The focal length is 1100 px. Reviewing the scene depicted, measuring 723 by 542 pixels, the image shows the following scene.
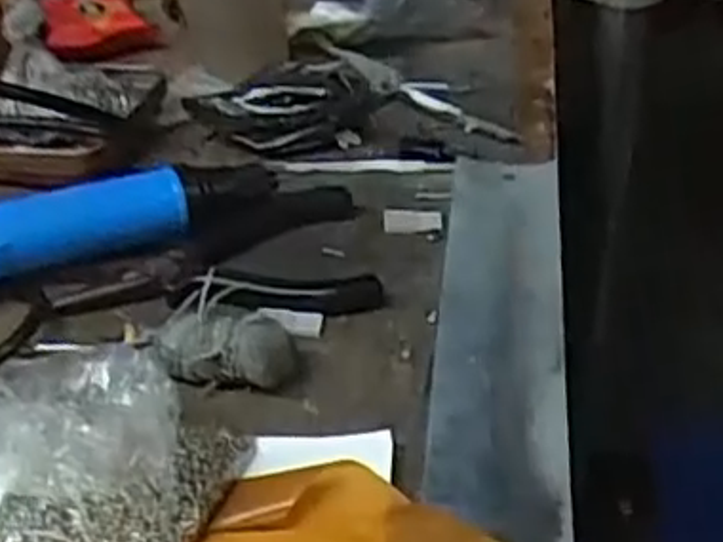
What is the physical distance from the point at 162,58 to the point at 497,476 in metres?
0.51

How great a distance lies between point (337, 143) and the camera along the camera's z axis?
62.5 centimetres

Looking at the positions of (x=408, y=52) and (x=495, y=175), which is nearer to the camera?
(x=495, y=175)

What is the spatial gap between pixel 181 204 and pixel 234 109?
4.21 inches

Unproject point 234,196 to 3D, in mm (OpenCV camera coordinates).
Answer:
(-64, -37, 556)

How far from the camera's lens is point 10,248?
500 mm

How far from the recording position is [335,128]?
0.62 metres

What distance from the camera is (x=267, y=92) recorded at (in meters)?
0.62

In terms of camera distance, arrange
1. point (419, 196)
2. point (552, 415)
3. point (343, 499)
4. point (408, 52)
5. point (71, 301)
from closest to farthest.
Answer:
point (343, 499) → point (552, 415) → point (71, 301) → point (419, 196) → point (408, 52)

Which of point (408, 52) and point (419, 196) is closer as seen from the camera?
point (419, 196)

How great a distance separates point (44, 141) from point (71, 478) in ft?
1.01

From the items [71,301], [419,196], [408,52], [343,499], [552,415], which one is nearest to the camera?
[343,499]

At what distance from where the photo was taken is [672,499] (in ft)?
3.77

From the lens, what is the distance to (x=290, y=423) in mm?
435

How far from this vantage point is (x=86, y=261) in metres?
0.52

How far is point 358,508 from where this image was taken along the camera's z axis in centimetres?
37.7

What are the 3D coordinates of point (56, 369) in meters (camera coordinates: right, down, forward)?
(-0.115, 0.037, 0.412)

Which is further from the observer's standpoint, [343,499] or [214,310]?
[214,310]

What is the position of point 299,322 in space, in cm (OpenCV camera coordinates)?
(-2.7, 2.3, 48.5)

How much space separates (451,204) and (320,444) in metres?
0.19

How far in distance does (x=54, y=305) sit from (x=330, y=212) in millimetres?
147

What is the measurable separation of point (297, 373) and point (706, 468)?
0.84m

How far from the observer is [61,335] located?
19.26 inches
